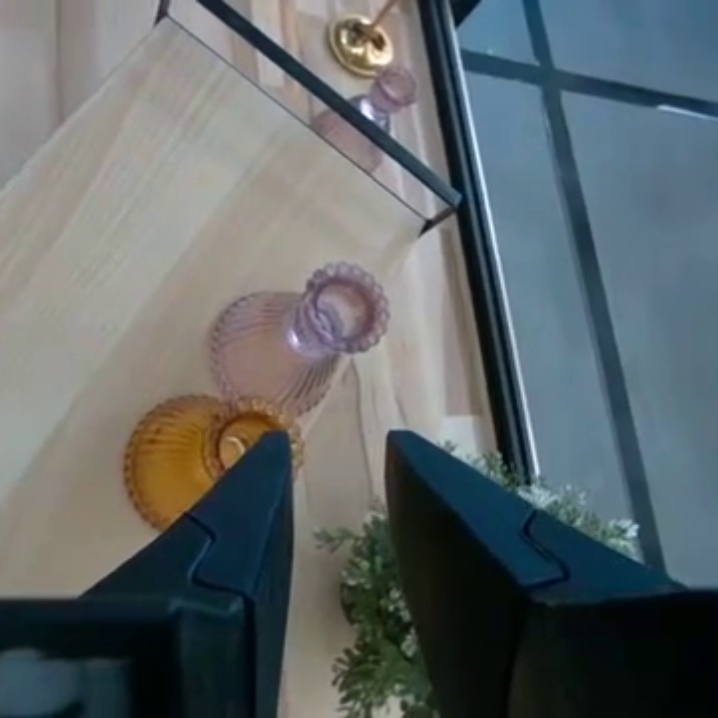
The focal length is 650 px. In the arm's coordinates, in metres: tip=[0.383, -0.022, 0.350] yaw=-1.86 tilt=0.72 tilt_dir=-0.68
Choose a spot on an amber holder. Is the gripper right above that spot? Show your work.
Amber holder: at (200, 457)
Spot straight below the gripper: (166, 526)
Gap right in the image: about 0.006 m
Gap up in the image: about 0.028 m
Image right, in the arm's axes = (cos(yaw), sin(yaw)) = (cos(-1.86), sin(-1.86)) = (-0.285, -0.958)
Image up, in the arm's axes = (-sin(yaw), cos(yaw)) = (0.958, -0.285)
Move = gap right * image right + gap up * image up = 0.006 * (-0.285, -0.958) + 0.028 * (0.958, -0.285) = (0.025, -0.014) m
New position = tip + move = (0.383, -0.022) + (0.025, -0.014) = (0.408, -0.036) m
Length of the move = sqrt(0.025^2 + (-0.014)^2) = 0.029 m
Lined up (within 0.02 m)? 0.029 >= 0.02, so no
